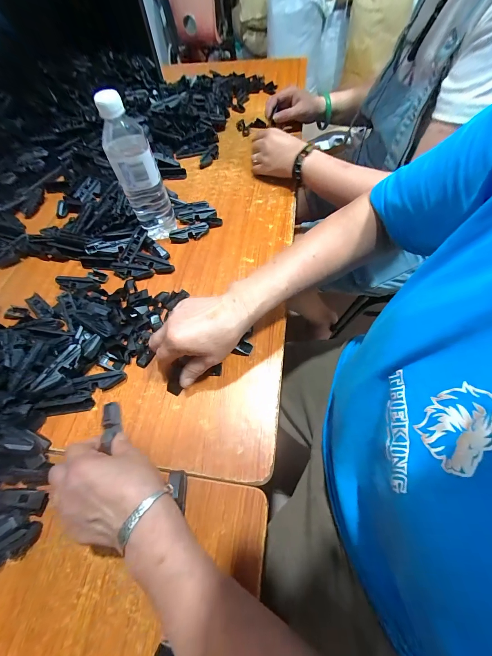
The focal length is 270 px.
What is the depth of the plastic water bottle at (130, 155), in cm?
42.2
